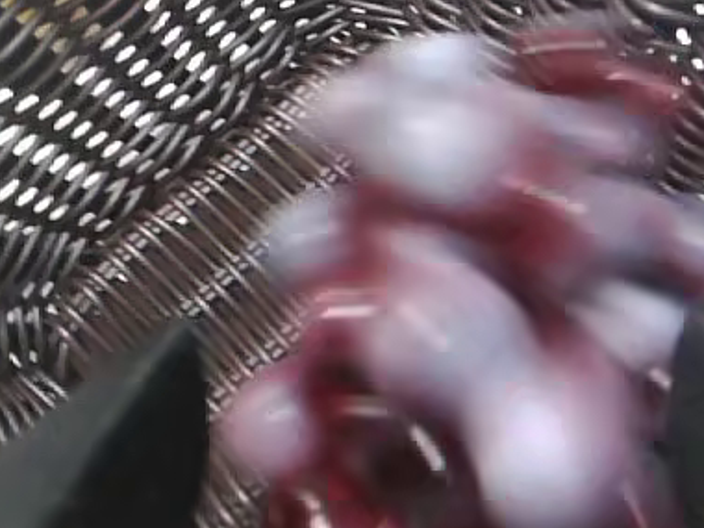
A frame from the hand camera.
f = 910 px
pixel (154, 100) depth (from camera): 25 cm
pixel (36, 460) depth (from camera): 9 cm
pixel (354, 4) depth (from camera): 26 cm
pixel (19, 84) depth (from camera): 22 cm
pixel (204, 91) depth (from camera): 26 cm
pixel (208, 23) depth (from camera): 25 cm
